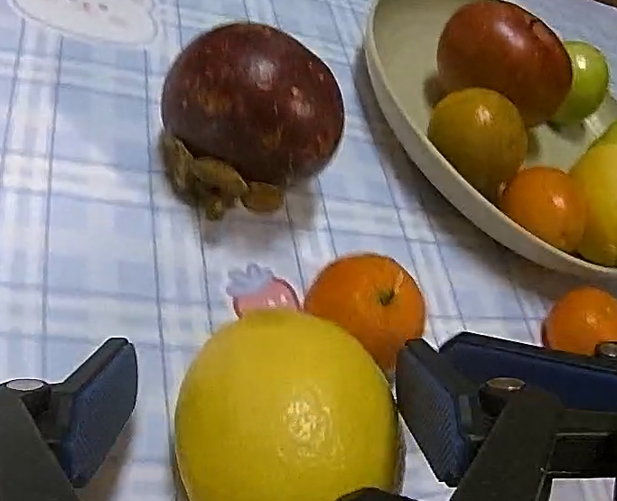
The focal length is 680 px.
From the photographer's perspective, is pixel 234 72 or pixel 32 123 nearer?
pixel 234 72

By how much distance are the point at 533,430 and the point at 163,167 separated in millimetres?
172

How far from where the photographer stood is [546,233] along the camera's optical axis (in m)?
0.263

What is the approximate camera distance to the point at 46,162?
0.209 m

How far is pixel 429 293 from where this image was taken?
0.255m

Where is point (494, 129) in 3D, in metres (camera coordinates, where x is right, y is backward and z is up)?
(0.076, -0.263, 0.048)

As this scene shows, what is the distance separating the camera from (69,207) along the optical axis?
0.670ft

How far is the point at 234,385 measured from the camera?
0.137 m

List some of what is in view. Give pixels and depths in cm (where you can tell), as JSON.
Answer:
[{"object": "large yellow lemon", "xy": [286, 424], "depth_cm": 13.0}, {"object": "mangosteen", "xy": [250, 117], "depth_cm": 19.5}, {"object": "beige bowl", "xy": [399, 99]}, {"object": "apple", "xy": [503, 63], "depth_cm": 28.1}]

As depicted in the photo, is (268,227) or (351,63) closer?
(268,227)

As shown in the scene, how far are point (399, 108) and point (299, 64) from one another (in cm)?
7.5

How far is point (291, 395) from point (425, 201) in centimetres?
16.9

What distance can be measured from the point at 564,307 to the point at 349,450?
0.159 metres

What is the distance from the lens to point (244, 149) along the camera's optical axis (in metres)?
0.200

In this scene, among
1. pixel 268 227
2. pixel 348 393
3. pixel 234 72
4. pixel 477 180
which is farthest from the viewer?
pixel 477 180

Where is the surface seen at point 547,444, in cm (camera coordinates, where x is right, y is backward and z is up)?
(3.3, -8.6, -2.7)

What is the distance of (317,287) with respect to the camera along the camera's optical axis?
0.203m

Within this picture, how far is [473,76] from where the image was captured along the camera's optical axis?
0.288 meters
